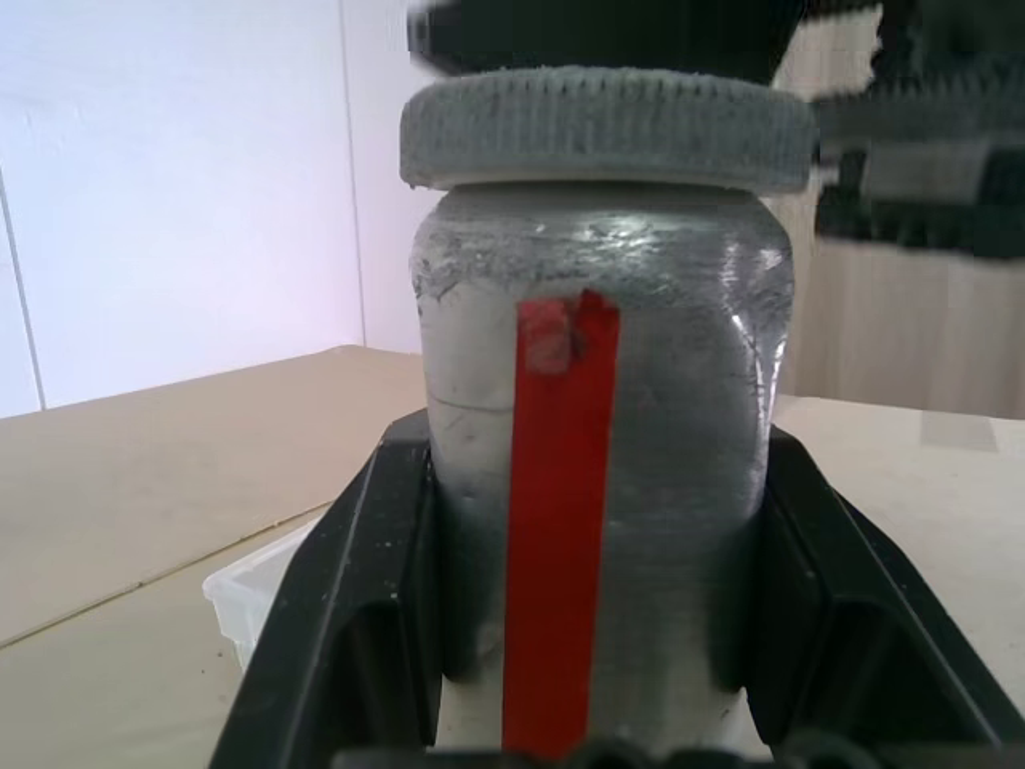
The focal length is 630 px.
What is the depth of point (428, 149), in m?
0.06
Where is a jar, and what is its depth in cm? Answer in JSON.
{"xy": [610, 483], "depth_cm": 6.2}
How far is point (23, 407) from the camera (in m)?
0.57
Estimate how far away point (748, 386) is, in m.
0.06
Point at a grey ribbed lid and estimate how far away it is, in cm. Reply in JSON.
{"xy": [604, 130], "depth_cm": 5.7}
